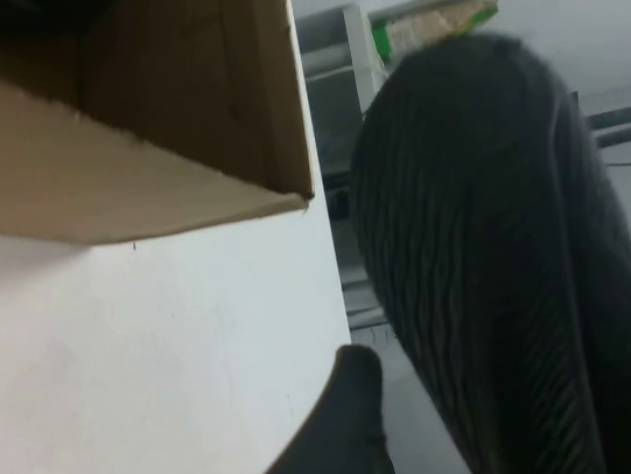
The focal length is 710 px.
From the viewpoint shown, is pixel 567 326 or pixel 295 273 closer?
pixel 567 326

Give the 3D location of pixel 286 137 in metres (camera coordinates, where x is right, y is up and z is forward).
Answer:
(-0.015, 0.051, 0.361)

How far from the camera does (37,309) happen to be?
34.0 centimetres

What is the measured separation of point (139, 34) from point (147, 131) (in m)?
0.052

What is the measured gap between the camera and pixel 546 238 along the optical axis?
0.123m

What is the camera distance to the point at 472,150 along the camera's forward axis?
0.128 m

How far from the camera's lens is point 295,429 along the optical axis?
0.608 metres

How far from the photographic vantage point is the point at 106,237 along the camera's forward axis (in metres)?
0.362

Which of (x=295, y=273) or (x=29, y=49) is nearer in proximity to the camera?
(x=29, y=49)

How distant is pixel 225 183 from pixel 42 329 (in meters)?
0.136

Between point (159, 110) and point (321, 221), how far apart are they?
428 mm

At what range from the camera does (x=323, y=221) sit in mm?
807

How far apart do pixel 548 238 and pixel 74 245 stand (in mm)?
302

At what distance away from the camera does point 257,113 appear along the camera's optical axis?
36.4cm

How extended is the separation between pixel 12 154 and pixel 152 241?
0.803 feet

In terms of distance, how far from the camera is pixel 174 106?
378mm

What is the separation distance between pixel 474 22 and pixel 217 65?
1.180 metres

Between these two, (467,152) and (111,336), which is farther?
(111,336)

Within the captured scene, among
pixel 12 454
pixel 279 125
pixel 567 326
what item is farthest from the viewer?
pixel 279 125

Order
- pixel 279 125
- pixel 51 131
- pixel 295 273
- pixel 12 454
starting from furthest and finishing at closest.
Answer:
pixel 295 273
pixel 279 125
pixel 12 454
pixel 51 131

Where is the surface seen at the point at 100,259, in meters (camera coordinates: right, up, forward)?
(-0.118, -0.013, 0.394)

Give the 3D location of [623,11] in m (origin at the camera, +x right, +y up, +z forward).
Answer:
(0.700, 0.513, 1.624)

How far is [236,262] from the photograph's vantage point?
0.559 m
